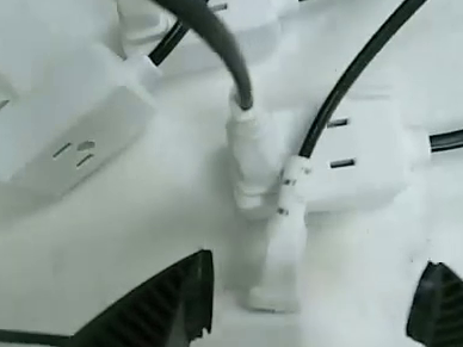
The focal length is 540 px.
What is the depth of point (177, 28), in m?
0.158
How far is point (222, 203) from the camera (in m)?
0.171
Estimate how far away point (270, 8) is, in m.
0.163
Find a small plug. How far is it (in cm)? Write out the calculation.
Location: (277, 293)
Opposite edges: (273, 312), (292, 158)
Apparent span = √((292 - 273)² + (312 - 158)²) = 155 px
Actual span ≈ 4.5 cm
Depth = focal length × actual span / apparent span = 540 × 4.5 / 155 = 15.7 cm
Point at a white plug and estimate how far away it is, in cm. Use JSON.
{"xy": [51, 136], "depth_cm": 14.9}
